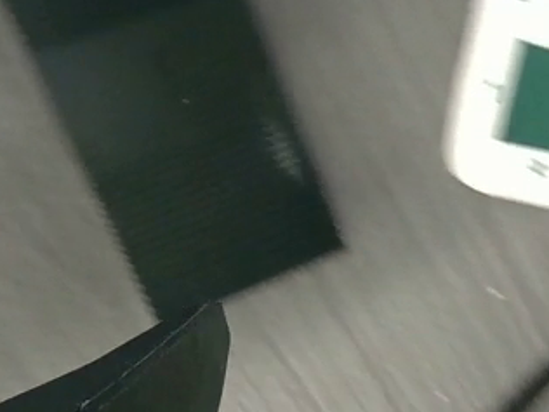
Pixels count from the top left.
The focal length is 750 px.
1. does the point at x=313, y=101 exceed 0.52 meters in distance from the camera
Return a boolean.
false
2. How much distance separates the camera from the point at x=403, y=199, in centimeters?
27.1 centimeters or so.
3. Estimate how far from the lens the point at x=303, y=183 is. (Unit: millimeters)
Its depth is about 239 millimeters.
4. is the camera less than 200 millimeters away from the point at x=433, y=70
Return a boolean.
false
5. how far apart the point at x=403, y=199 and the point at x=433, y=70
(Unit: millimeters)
Just about 47 millimeters.
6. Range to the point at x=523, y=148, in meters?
0.270 meters, roughly.
